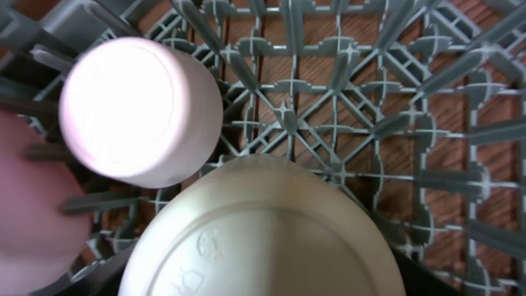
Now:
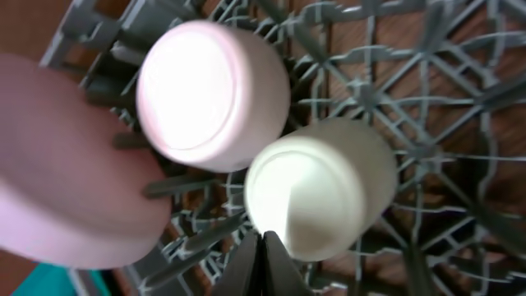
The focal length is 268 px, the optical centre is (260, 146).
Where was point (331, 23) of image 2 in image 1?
[262, 56]
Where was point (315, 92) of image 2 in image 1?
[246, 115]
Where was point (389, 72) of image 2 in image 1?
[309, 103]
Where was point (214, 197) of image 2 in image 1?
[139, 215]
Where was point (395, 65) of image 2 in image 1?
[313, 97]
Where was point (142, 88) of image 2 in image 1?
[68, 96]
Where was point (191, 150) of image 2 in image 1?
[119, 164]
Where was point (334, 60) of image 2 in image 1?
[263, 88]
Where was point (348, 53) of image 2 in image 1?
[276, 84]
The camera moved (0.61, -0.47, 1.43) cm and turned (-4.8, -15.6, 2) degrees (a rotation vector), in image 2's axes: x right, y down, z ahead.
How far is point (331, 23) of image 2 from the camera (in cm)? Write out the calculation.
Same point in image 1: (262, 56)
Lens distortion: small
Without the rotation = (262, 56) rotated by (4.8, 15.6, -2) degrees = (334, 25)
Parallax in x = 334 - 331 = 3 px, too small to triangulate
Depth by eye ≈ 22.4 cm
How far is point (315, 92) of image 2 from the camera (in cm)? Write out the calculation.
Same point in image 1: (246, 115)
Lens distortion: small
Without the rotation = (246, 115) rotated by (4.8, 15.6, -2) degrees = (319, 90)
Parallax in x = 319 - 315 = 4 px, too small to triangulate
Depth by eye ≈ 22.1 cm
